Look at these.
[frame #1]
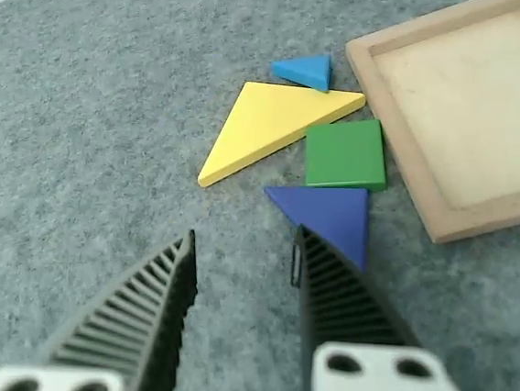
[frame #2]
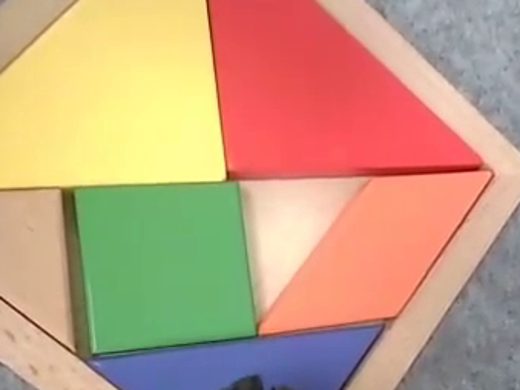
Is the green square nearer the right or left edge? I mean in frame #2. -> Left
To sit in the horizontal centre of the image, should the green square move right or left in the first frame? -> Left
